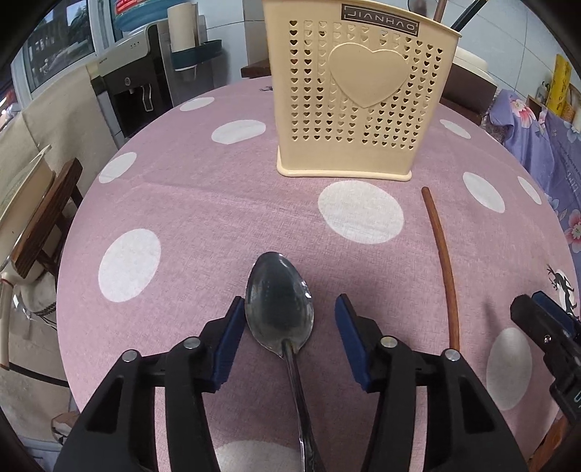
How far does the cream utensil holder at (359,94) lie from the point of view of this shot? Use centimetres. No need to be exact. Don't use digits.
thirteen centimetres
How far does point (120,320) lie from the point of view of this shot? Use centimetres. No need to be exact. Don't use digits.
twelve centimetres
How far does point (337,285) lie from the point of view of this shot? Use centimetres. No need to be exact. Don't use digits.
thirteen centimetres
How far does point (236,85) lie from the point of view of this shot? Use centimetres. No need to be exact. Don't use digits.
thirty-nine centimetres
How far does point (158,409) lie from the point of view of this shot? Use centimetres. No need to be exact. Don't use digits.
nine centimetres
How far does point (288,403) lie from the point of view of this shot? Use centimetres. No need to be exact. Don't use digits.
ten centimetres
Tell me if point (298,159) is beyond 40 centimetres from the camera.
no
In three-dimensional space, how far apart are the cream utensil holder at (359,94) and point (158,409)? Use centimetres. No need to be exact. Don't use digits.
twenty-four centimetres
